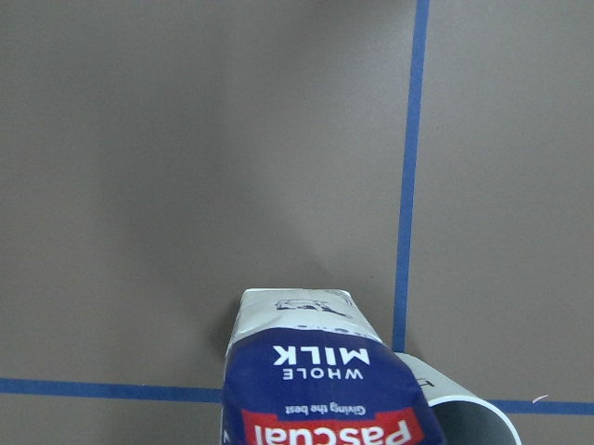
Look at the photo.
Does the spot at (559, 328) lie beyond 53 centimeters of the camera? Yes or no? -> no
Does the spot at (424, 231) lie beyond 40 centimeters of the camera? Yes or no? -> no
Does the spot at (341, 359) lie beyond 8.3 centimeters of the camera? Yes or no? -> yes
